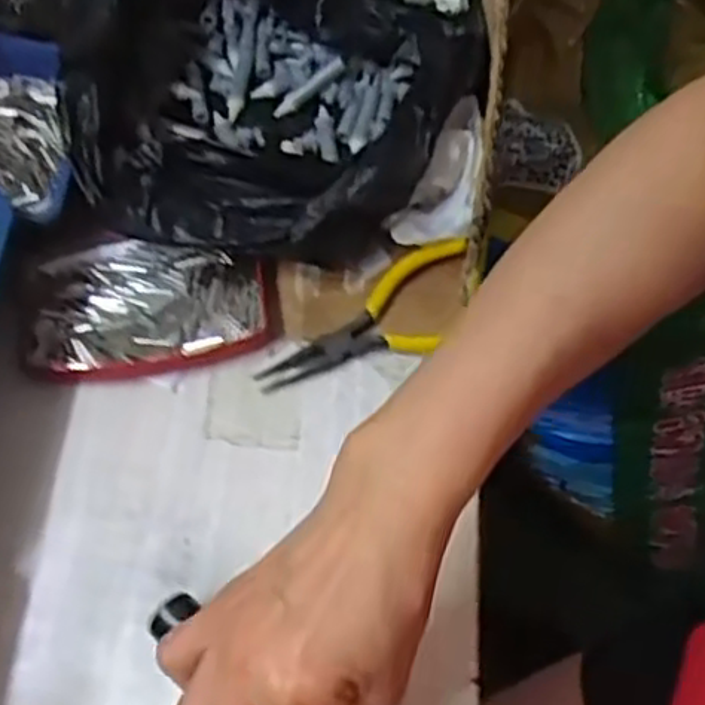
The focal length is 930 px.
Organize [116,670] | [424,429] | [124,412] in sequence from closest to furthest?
[424,429] < [116,670] < [124,412]

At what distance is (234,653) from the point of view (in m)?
0.30

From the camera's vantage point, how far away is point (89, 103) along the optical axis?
1.554ft

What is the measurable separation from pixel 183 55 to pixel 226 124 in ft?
0.19

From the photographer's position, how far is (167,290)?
1.597ft

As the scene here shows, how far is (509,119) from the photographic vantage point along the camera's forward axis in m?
0.56

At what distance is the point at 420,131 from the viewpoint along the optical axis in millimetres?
465

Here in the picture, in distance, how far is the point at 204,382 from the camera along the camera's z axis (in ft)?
1.50

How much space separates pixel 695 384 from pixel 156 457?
0.46 meters

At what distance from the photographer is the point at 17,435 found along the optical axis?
43.7cm

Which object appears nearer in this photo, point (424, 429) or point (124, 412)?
point (424, 429)

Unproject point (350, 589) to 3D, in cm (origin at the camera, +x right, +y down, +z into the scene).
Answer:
(-0.1, 7.6, 29.6)

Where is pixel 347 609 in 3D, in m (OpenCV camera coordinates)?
(-0.002, 0.081, 0.294)

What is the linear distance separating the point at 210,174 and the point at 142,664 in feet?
0.79

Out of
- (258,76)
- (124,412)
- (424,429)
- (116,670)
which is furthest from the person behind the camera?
(258,76)

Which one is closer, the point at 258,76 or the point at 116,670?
the point at 116,670

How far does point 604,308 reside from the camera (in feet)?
1.10

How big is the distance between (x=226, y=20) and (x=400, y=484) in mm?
363

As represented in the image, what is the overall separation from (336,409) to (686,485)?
1.893ft

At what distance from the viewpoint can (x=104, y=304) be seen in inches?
18.92

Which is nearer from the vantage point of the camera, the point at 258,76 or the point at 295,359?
the point at 295,359

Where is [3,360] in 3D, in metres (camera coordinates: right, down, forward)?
(-0.168, 0.004, 0.447)

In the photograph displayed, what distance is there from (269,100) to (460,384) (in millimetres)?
286
